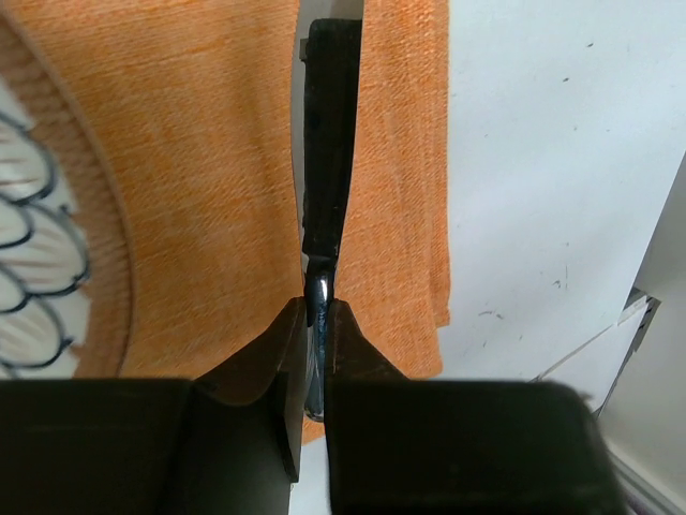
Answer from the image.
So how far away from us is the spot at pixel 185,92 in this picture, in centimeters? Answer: Somewhere near 13.0 cm.
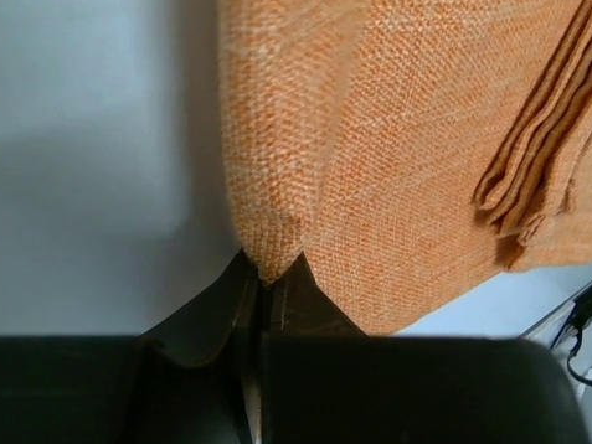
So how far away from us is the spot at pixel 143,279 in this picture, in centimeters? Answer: Somewhere near 13.3 cm.
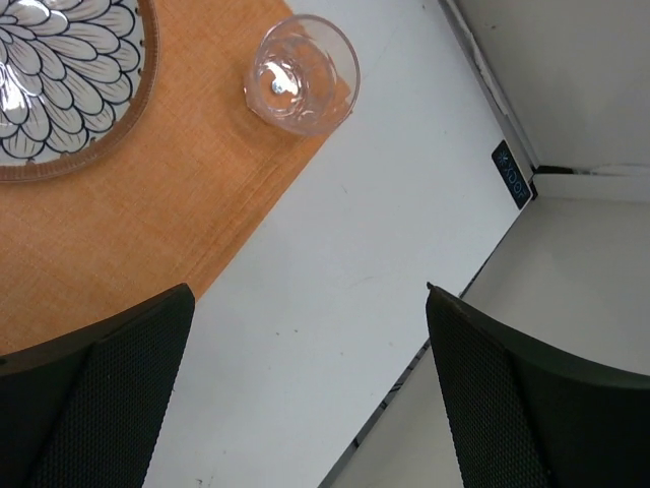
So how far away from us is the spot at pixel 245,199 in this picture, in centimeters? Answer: Somewhere near 37.1 cm.
